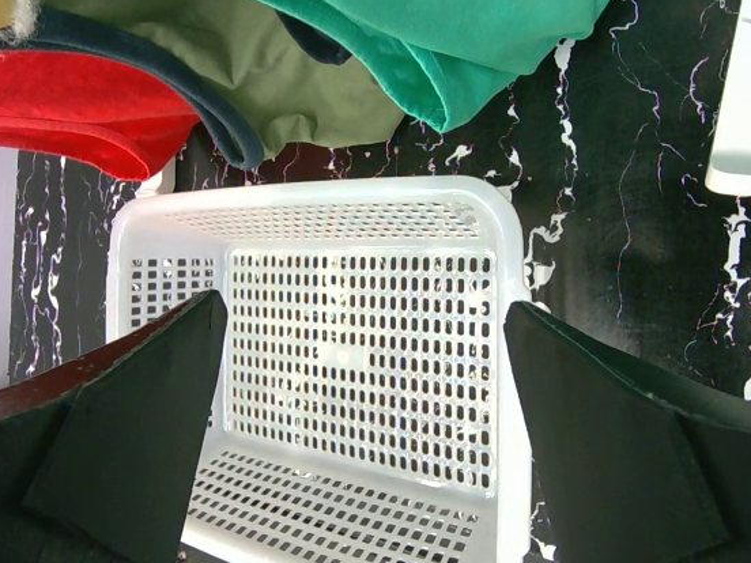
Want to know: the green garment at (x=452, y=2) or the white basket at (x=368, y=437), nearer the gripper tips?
green garment
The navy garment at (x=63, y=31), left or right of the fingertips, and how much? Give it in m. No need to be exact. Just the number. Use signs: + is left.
0.15
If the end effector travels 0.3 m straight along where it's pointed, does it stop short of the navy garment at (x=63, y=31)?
no
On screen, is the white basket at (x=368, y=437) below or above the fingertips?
below
